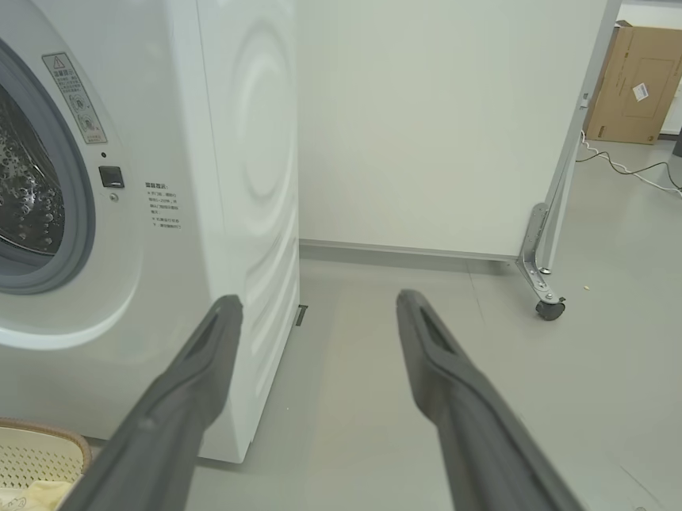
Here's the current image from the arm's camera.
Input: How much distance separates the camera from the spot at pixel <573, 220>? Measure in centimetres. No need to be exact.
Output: About 144 centimetres.
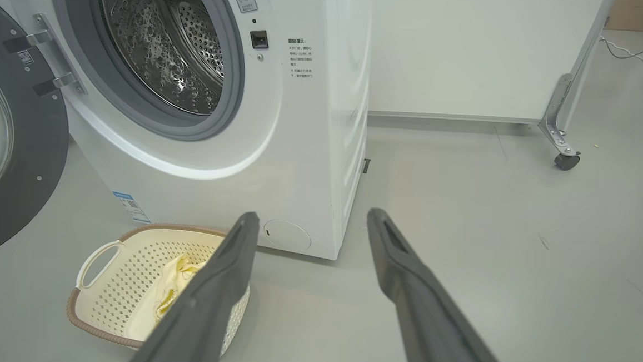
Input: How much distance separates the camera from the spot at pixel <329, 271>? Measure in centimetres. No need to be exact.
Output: About 62 centimetres.
